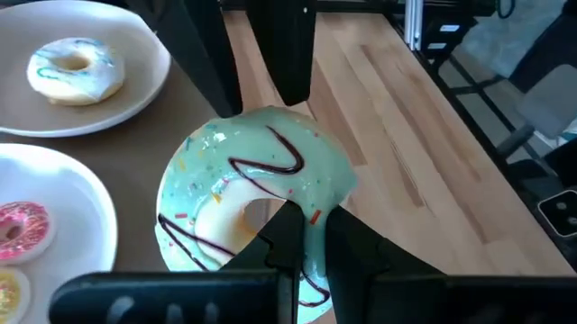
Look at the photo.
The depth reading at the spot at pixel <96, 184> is 24.4 cm.
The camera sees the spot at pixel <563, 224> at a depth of 33.7 cm.
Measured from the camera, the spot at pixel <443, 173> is 37.3 cm away.
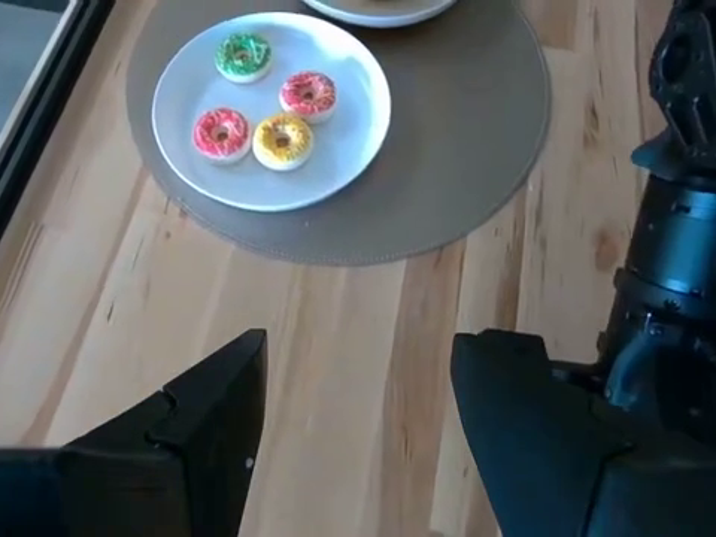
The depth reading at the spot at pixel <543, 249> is 40.4 cm.
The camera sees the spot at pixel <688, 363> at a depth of 23.1 cm.
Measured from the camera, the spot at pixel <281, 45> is 44.6 cm away.
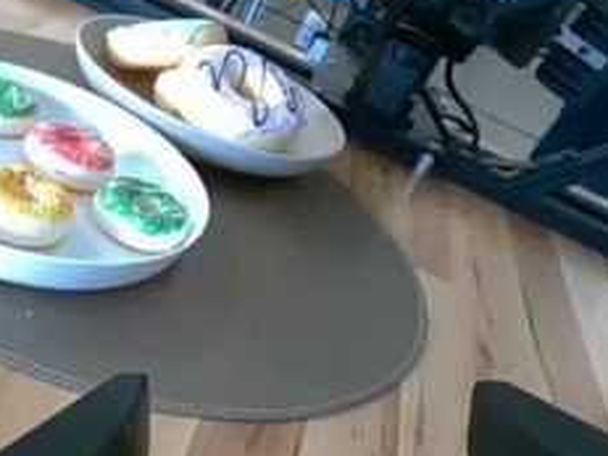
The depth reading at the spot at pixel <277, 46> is 84.9 cm.
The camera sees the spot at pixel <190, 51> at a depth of 59.8 cm.
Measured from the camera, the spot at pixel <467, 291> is 58.5 cm away.
